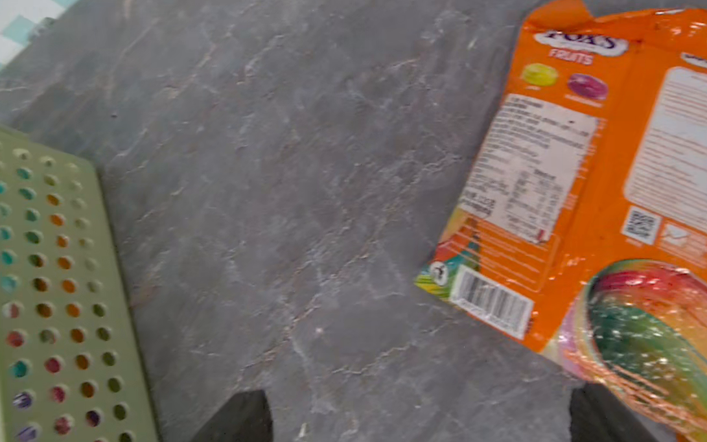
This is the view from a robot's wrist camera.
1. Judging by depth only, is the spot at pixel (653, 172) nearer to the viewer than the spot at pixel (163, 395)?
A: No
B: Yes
B
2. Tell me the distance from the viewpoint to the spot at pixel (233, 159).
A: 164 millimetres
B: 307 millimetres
B
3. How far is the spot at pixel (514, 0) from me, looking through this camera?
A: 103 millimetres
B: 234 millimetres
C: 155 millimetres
B
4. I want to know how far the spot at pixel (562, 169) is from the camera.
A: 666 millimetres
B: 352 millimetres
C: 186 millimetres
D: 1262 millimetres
C
